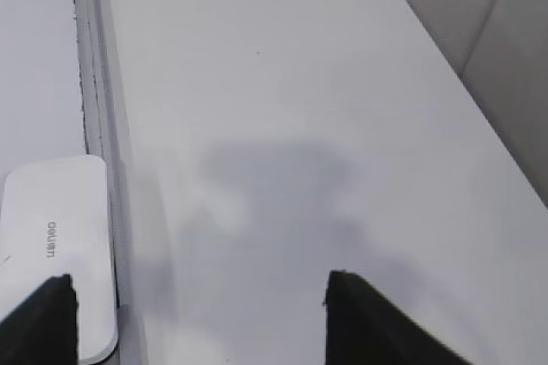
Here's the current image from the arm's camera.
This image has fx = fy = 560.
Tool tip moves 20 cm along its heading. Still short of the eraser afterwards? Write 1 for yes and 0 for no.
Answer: 0
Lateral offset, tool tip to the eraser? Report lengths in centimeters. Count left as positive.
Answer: +7.5
